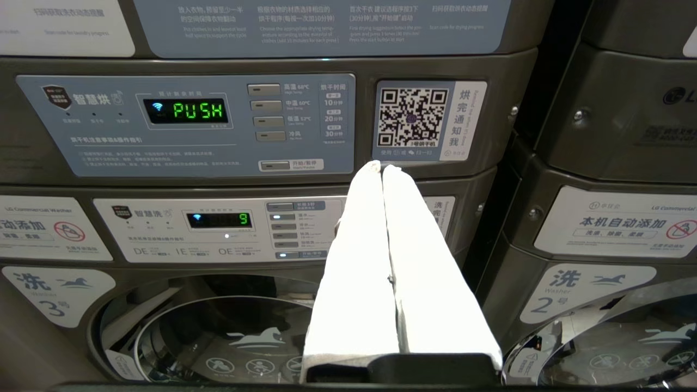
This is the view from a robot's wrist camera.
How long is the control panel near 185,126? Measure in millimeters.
290 millimeters

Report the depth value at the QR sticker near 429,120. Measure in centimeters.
34.3 centimeters

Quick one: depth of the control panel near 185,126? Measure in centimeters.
32.5 centimeters

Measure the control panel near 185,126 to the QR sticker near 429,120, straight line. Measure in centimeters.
22.8 centimeters

